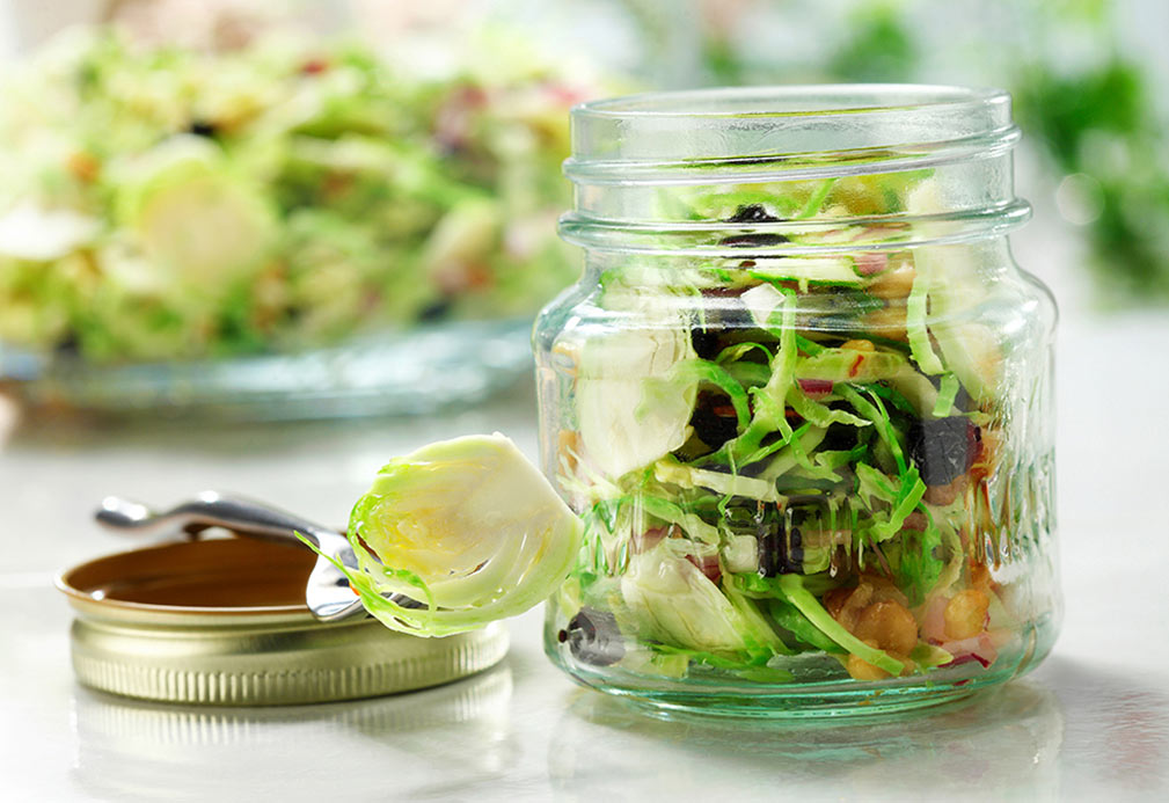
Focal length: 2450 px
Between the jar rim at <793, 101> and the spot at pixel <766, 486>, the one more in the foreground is the spot at pixel <766, 486>.
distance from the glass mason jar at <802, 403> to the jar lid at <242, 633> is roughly 9.8 centimetres
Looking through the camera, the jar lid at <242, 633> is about 38.2 centimetres away.
